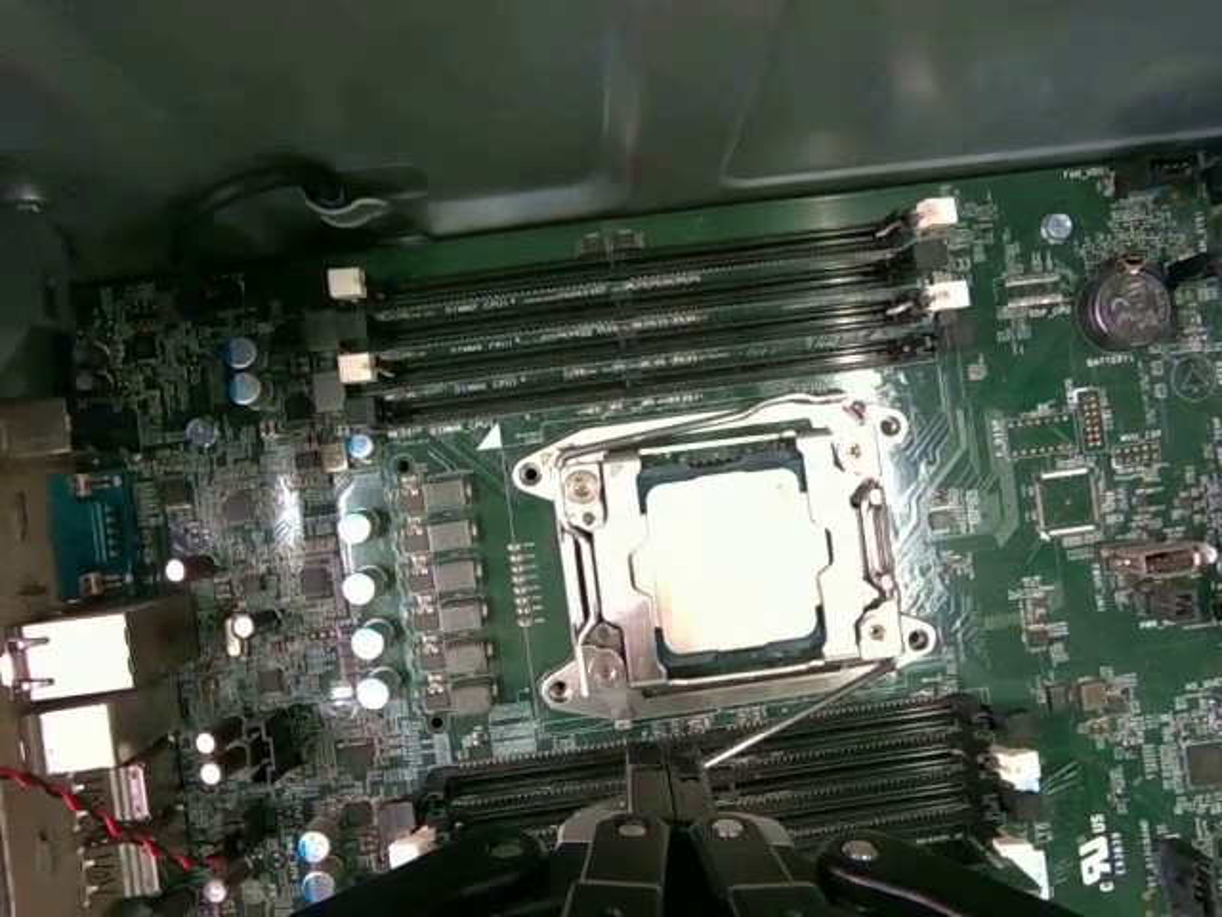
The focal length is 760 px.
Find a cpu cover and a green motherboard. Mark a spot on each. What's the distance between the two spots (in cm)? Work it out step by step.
Cpu cover: at (610, 572), depth ≈ 18.9 cm
Green motherboard: at (993, 572), depth ≈ 19.8 cm
Difference across the image ≈ 10.1 cm
Depth difference = 19.8 − 18.9 = 0.9 cm
Straight-line distance = √(difference across the image² + depth difference²) = √(10.1² + 0.9²) = 10.1 cm
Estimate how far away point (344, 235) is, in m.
0.187
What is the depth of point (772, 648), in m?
0.191
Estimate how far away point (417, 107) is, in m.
0.138
